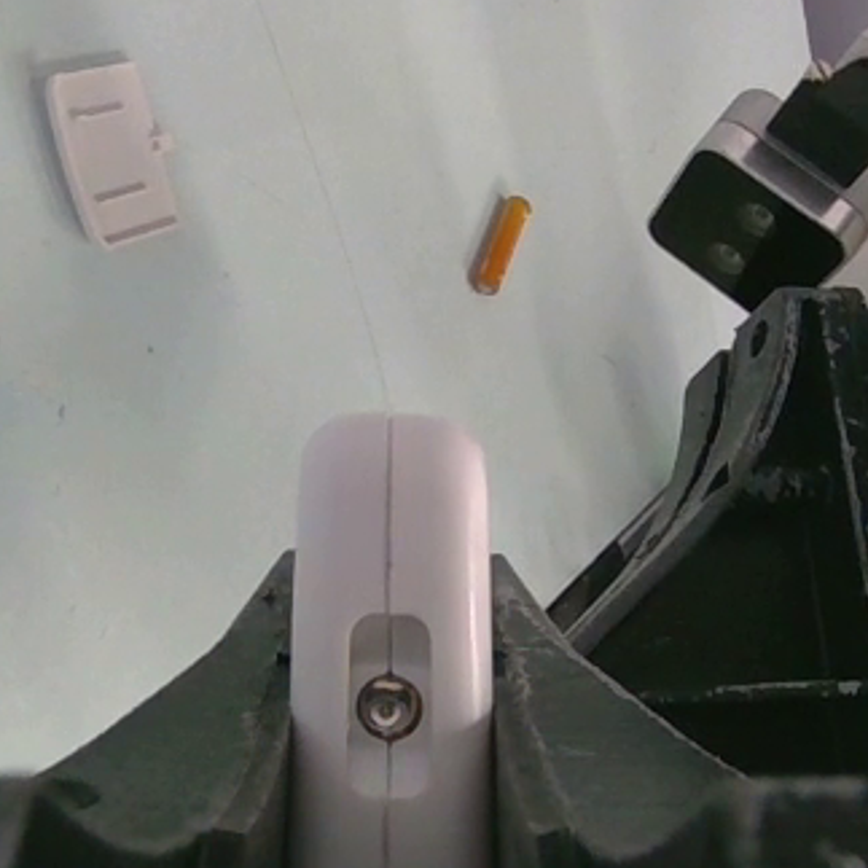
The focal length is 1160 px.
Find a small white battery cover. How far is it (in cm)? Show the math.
Position in the image: (116, 146)
Edges: (95, 69), (138, 241)
Size in pixels = √((138 - 95)² + (241 - 69)²) = 177 px
Real size ≈ 4.9 cm
Depth = focal length × real size / size in pixels = 1160 × 4.9 / 177 = 32.1 cm
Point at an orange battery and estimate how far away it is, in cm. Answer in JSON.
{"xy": [511, 216], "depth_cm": 46.6}
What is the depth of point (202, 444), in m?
0.360
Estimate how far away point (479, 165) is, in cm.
46.0
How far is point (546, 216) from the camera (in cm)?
49.6
